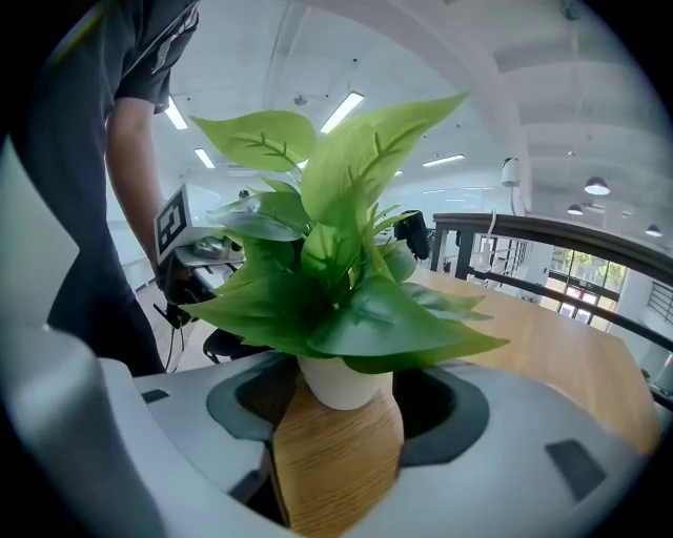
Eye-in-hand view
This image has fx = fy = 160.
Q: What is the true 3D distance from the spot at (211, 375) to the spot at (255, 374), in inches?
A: 0.8 inches.
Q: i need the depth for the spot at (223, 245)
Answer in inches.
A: 6.6 inches.
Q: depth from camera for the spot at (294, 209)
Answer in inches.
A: 3.7 inches.
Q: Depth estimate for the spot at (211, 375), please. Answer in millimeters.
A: 53 millimeters.
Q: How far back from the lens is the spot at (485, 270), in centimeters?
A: 51.9 centimeters.
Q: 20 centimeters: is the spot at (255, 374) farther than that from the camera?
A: No.
